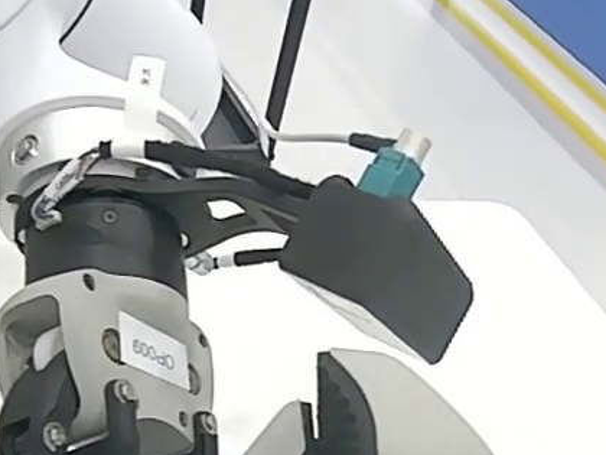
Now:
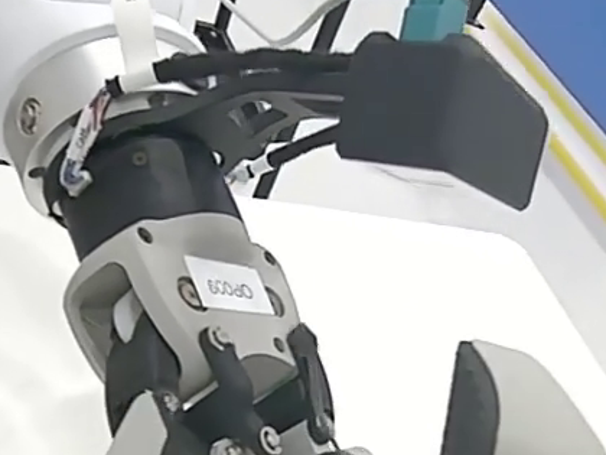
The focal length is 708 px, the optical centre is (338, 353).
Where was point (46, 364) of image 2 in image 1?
hidden
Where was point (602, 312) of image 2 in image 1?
out of view
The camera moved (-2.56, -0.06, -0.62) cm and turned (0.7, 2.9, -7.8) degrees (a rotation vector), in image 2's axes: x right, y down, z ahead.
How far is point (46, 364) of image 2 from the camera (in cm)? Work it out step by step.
Match in image 1: hidden, so can't triangulate
Depth by eye ~ 40.3 cm
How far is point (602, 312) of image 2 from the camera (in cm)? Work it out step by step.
Match in image 1: out of view, so can't triangulate
Depth by eye ~ 171.6 cm
